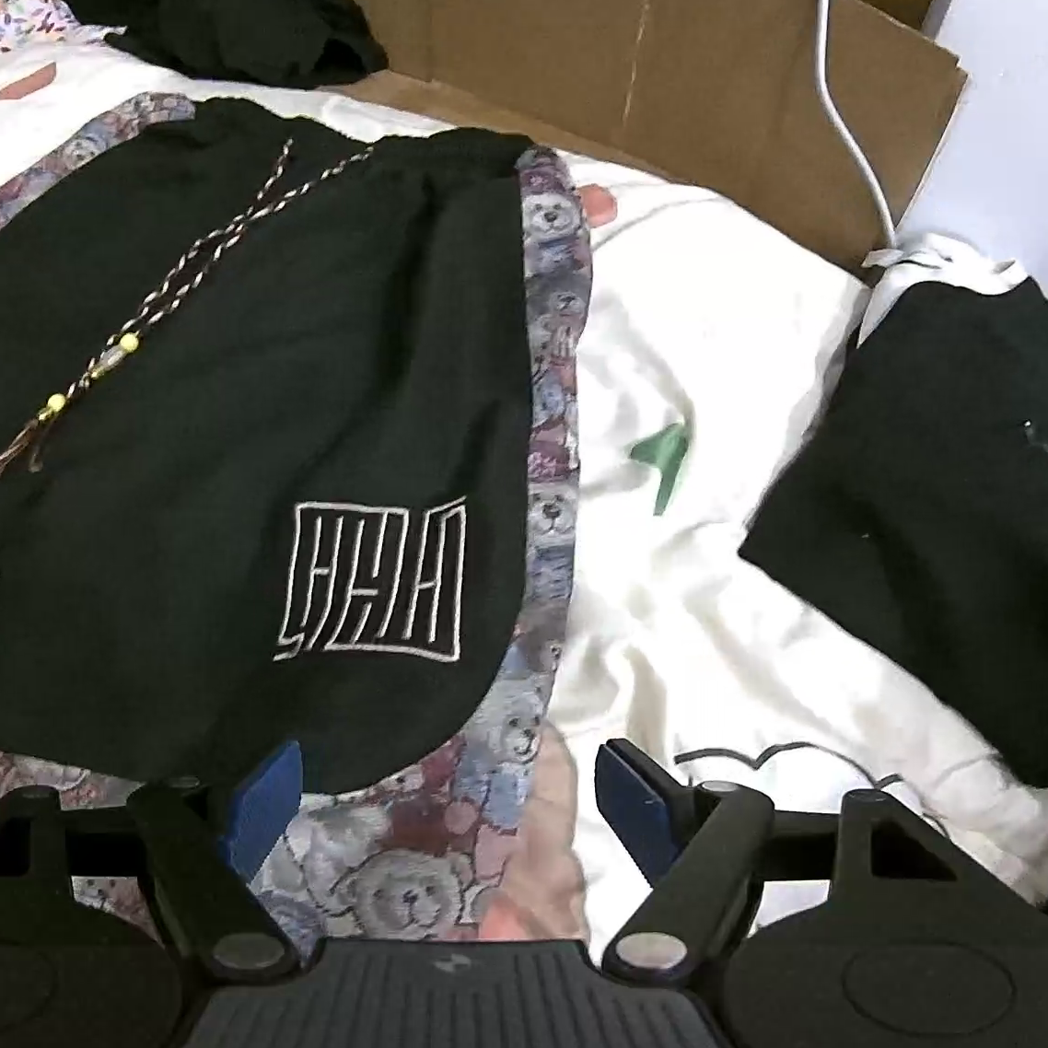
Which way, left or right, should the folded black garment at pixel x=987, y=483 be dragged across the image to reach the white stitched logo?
left
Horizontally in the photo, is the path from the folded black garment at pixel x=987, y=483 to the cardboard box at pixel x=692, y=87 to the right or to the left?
left
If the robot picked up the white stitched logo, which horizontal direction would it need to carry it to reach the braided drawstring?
left
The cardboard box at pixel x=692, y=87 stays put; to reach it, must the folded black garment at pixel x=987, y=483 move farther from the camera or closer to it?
farther
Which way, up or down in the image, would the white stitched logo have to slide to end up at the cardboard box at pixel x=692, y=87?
up
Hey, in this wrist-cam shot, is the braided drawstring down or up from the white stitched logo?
up
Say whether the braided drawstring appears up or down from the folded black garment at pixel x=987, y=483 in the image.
up
